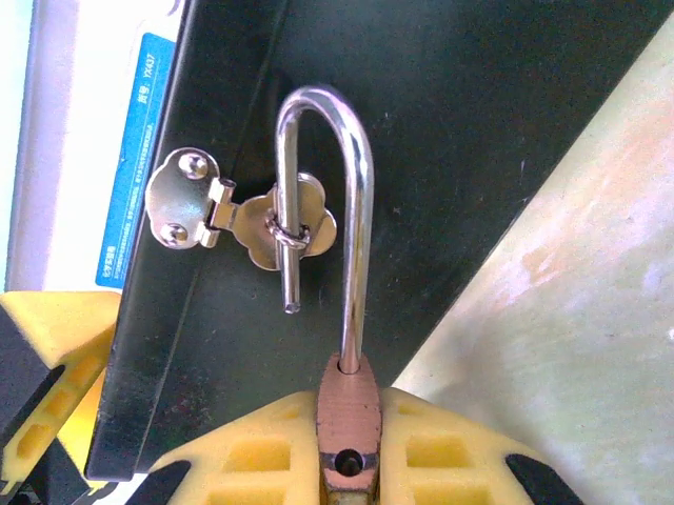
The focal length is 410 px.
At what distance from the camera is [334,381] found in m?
0.082

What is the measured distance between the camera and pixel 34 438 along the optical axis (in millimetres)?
125

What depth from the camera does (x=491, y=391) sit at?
3.94 inches

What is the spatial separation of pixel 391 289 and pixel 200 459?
0.061m

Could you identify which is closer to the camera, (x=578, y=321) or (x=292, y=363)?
(x=578, y=321)

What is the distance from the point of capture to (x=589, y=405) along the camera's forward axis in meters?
0.078

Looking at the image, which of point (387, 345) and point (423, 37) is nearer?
point (423, 37)

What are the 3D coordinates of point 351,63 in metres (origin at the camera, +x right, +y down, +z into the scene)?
(0.002, -0.035, 0.075)

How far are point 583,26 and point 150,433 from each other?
166 millimetres

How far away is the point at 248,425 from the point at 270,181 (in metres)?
0.050

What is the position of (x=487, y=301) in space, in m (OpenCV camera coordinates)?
(0.039, 0.013, 0.108)

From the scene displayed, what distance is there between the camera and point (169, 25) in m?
0.240

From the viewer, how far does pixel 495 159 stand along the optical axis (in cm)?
9.1

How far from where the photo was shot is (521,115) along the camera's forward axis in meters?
0.085

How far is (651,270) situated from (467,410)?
55 mm

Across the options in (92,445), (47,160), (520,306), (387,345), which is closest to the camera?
(520,306)

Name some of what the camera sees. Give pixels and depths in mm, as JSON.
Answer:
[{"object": "silver shackle", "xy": [358, 211], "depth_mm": 69}, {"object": "small brass padlock", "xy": [349, 404], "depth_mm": 77}]

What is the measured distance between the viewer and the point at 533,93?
8.3 cm
